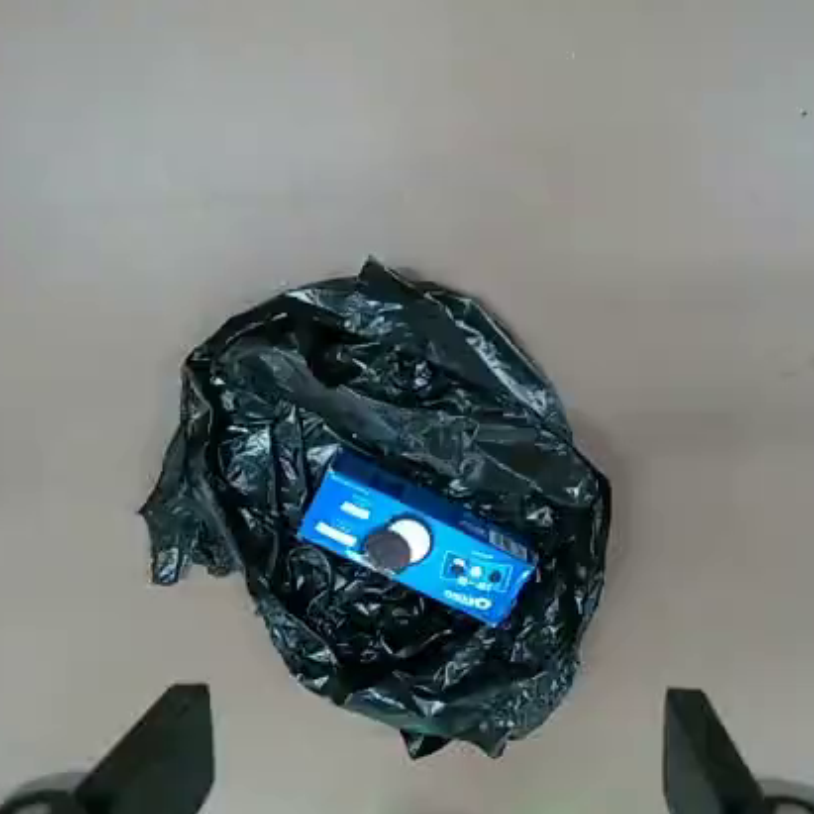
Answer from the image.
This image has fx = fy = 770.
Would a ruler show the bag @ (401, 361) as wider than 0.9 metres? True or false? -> False.
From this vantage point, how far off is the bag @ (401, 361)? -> 52.0 centimetres.
